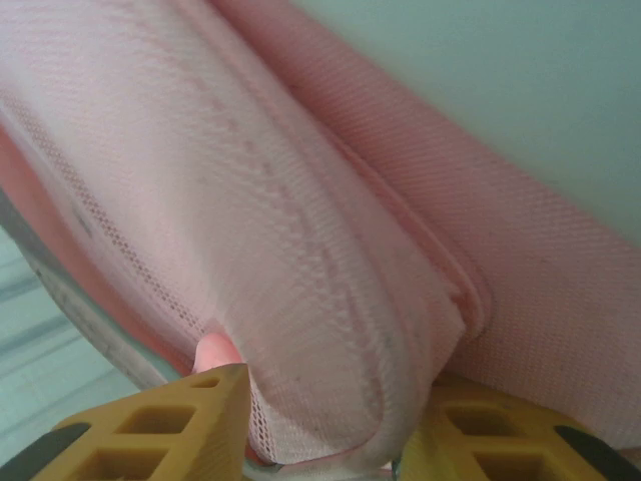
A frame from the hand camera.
Farther one, the point at (404, 290) or the point at (4, 291)?
The point at (4, 291)
Is it the point at (348, 385) or the point at (11, 306) that's farther from the camera?
The point at (11, 306)
Quick one: depth of the point at (236, 265)? Round it.
Roughly 3in
What's the spatial distance between the point at (4, 291) and the point at (404, 290)? Round it.
Roughly 24in
